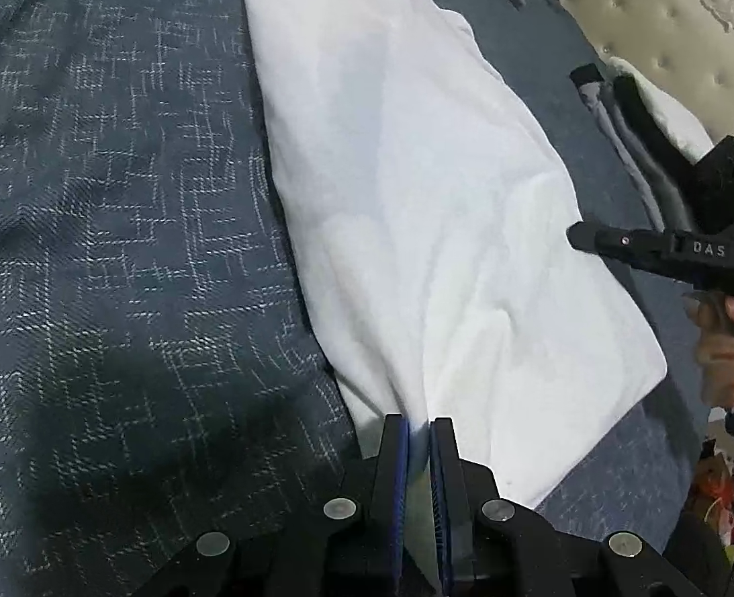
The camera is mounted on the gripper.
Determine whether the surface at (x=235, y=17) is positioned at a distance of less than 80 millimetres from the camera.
Nope.
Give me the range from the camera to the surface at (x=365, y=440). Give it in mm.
Approximately 134 millimetres.
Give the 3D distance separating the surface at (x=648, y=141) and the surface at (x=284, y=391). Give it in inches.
Best guess: 24.2 inches.
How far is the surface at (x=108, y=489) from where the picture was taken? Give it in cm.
Roughly 8.4 centimetres from the viewpoint.
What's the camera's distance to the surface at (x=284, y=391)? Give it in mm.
Depth: 127 millimetres.
